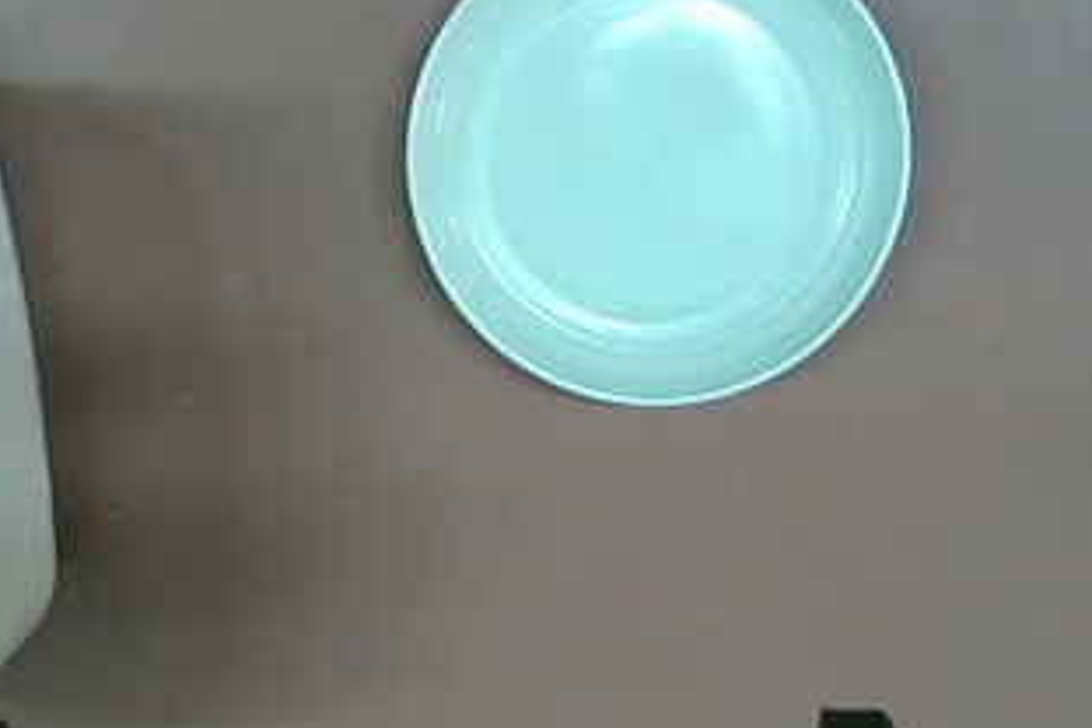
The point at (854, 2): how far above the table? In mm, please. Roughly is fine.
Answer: Its height is 20 millimeters.
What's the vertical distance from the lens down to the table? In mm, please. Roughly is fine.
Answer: The camera is at 564 millimeters.
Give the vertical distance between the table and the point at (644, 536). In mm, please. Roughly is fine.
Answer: It's 0 millimeters up.
